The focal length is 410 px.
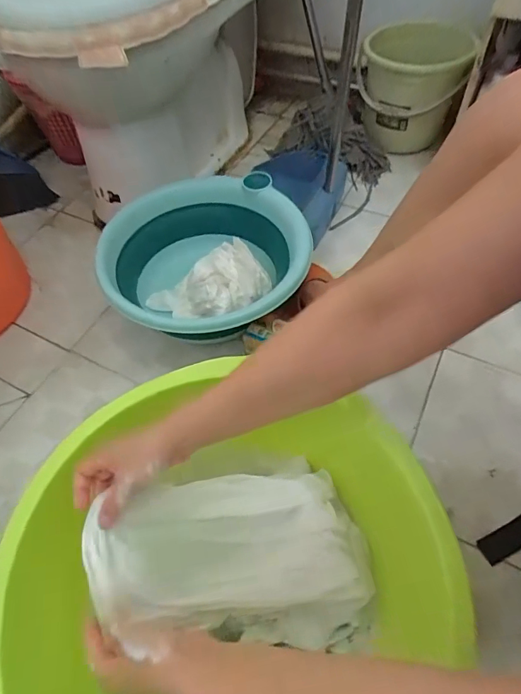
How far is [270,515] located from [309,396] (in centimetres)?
20.8

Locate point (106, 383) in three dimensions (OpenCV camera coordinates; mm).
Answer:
(-275, 64, 723)

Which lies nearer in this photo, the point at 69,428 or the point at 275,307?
the point at 275,307

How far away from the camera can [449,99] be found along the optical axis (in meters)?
0.934

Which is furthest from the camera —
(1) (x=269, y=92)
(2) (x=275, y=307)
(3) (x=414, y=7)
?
(1) (x=269, y=92)

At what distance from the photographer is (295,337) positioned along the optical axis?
13.25 inches

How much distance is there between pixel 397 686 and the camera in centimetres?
24.5

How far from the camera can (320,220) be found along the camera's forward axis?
2.824ft

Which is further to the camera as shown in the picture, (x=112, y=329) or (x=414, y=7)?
(x=414, y=7)

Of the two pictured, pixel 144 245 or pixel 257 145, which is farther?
pixel 257 145

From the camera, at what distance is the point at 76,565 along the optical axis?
20.90 inches

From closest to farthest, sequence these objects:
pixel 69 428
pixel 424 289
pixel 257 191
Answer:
pixel 424 289 < pixel 69 428 < pixel 257 191

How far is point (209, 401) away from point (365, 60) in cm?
103.2

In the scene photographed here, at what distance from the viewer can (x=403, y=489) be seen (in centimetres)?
56.2

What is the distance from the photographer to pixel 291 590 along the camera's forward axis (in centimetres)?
44.6

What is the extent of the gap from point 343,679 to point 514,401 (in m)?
0.557

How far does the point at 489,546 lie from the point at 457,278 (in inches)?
17.60

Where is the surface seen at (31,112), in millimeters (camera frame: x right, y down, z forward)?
(-529, -543, 928)

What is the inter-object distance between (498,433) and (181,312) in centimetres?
56.0

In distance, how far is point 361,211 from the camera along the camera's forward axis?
940 millimetres

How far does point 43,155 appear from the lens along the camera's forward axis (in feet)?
3.474

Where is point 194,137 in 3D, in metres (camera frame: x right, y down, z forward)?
(-0.154, -0.486, 0.948)

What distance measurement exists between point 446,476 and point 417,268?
0.428 metres
